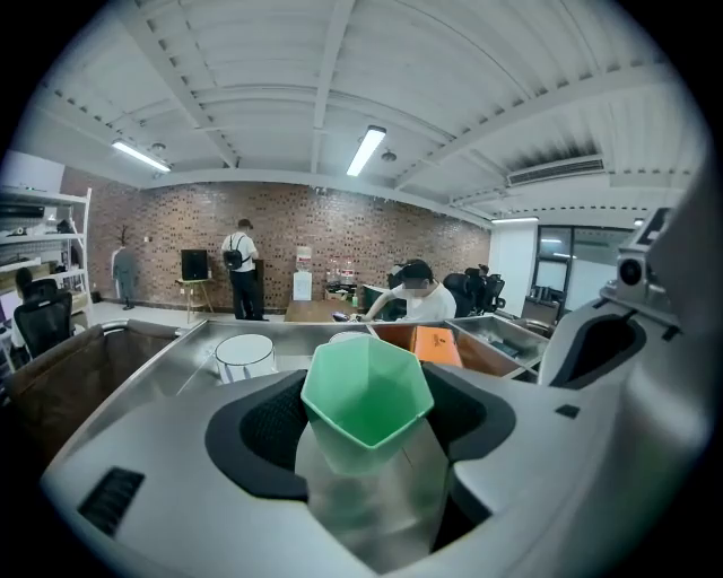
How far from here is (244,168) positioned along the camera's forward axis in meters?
2.300

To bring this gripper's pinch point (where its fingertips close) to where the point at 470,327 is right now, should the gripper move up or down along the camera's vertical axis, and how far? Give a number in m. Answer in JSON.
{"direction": "down", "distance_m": 0.066}

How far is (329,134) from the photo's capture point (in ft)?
6.097

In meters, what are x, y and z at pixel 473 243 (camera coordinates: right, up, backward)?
(3.141, 1.234, -4.244)

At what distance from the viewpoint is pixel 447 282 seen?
1.571m

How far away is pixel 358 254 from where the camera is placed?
3287mm

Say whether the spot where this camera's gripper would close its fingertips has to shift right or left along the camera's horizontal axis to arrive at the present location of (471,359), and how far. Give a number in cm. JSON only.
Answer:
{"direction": "right", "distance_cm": 22.4}

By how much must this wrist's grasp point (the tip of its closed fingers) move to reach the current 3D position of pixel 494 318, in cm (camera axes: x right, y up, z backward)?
(40.0, -4.7, -33.7)

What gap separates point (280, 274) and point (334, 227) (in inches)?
52.13

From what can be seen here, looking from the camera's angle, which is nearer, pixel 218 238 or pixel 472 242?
pixel 218 238

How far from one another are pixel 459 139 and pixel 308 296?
3140mm

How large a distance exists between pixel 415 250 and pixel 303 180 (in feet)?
8.806

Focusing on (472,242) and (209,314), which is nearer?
(209,314)

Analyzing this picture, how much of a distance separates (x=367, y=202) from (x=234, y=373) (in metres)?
3.484

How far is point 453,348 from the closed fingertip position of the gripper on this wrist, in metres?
0.225

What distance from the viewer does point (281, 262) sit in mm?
2864

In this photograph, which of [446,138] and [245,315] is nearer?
[446,138]

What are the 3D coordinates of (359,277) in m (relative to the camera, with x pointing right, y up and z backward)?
(-0.063, 0.192, -3.379)

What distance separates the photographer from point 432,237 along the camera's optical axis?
3756mm

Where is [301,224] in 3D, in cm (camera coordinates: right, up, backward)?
(-110.8, 112.5, -284.6)

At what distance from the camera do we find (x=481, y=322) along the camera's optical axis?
448 millimetres

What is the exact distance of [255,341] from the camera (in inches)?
8.14

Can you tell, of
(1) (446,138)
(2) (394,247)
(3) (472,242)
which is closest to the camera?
(1) (446,138)

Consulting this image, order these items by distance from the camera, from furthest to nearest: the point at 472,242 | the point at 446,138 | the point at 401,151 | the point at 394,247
the point at 472,242 → the point at 394,247 → the point at 401,151 → the point at 446,138

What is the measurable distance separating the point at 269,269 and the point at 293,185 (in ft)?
5.159

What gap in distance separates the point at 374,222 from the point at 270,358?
3.389 meters

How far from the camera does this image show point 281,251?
2.829m
